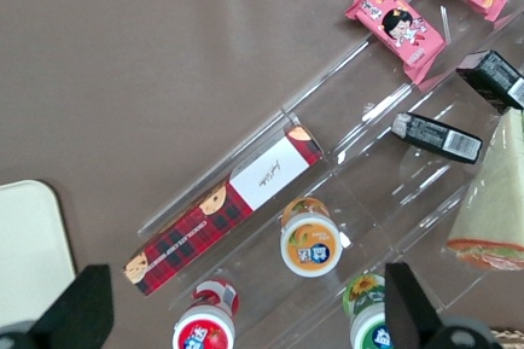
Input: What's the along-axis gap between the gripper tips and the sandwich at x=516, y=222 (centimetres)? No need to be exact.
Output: 18 cm
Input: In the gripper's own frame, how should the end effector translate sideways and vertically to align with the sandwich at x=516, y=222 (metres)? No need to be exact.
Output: Right: 0.18 m; down: 0.06 m
